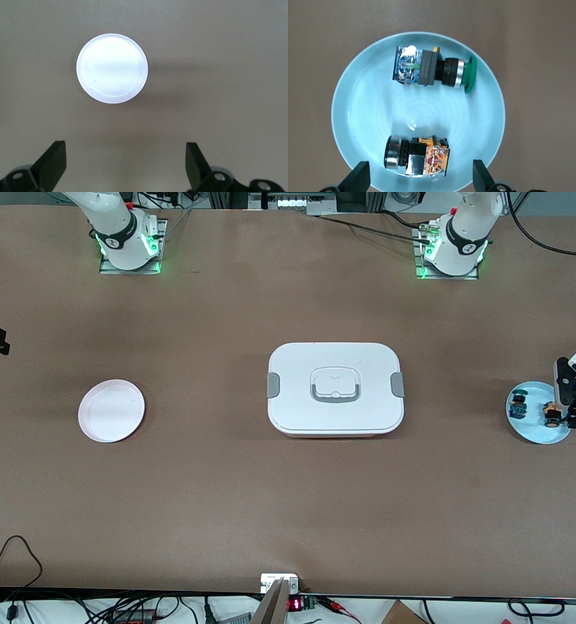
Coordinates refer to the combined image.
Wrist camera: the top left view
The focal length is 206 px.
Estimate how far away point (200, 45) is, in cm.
53.5
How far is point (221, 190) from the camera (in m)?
0.095
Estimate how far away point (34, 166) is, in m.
0.116
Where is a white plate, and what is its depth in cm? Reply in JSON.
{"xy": [112, 68], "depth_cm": 54.0}
